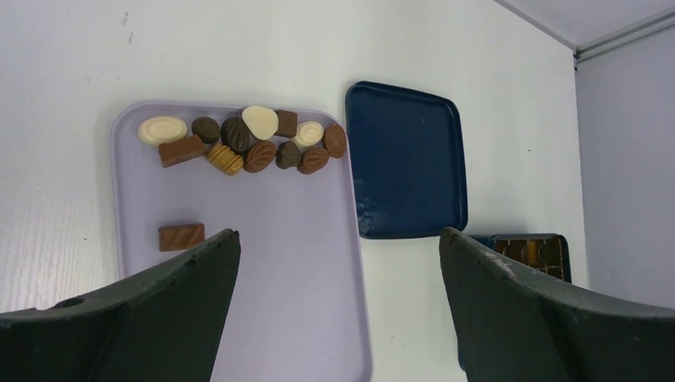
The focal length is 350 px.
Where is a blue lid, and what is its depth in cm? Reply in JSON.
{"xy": [403, 130], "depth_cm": 44.0}
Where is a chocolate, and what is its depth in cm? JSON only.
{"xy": [186, 149], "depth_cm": 28.7}
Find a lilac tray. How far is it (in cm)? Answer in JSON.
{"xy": [296, 338], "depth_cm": 33.6}
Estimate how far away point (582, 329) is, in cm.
6.0
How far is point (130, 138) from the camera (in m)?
0.281
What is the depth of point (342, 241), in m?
0.374
